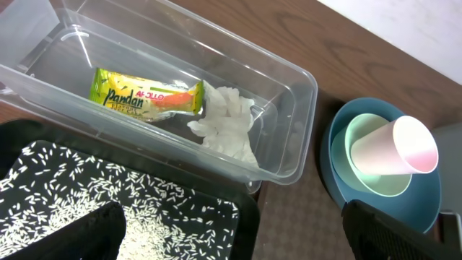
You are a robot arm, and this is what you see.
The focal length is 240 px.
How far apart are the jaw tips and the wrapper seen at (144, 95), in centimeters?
23.4 cm.
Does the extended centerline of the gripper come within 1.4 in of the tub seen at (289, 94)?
No.
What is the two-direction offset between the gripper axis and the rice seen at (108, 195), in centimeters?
Left: 13.4 cm; down: 10.3 cm.
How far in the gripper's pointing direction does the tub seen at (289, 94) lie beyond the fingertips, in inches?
8.2 in.
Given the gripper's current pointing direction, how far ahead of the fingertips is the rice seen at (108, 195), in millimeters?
125 mm.
